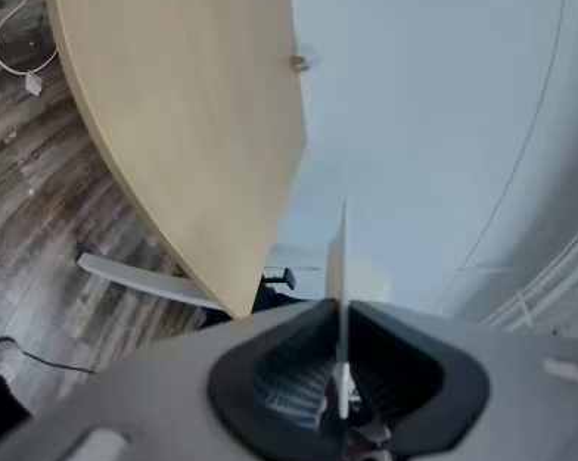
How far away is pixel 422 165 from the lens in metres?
1.139

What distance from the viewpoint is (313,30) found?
0.738 meters

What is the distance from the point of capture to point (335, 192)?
142.3 cm

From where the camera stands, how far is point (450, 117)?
87.8 cm

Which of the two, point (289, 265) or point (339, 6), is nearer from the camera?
point (339, 6)

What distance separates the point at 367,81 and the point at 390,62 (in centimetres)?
14.0

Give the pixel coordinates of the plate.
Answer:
(338, 262)

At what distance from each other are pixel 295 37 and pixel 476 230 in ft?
6.259

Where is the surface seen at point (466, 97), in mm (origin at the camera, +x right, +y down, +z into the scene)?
(889, -659, 776)

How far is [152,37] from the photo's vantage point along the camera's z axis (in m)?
0.227

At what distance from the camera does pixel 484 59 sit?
0.608 metres

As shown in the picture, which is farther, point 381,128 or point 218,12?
point 381,128

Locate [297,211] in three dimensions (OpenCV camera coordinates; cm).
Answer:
(5.7, -13.8, 162.1)

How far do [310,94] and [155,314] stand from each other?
1.422m

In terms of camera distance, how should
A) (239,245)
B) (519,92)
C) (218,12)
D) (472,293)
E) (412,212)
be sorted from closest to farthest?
1. (218,12)
2. (239,245)
3. (519,92)
4. (412,212)
5. (472,293)

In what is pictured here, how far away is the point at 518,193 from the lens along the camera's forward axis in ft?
3.596

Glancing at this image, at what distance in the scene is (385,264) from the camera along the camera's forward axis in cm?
196.6

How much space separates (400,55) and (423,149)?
54.8 cm
